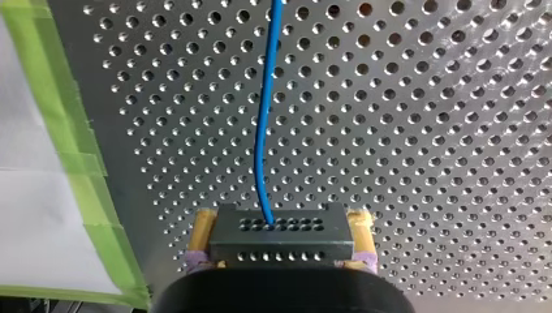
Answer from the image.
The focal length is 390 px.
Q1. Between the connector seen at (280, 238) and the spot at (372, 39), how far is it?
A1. approximately 196 mm

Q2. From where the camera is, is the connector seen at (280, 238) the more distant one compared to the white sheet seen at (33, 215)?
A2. no

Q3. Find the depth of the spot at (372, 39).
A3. approximately 264 mm

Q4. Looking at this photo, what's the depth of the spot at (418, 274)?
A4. approximately 398 mm

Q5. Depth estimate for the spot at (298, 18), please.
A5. approximately 262 mm

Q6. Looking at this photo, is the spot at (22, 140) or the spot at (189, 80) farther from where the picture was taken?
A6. the spot at (22, 140)

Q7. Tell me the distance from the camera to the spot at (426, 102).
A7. approximately 286 mm

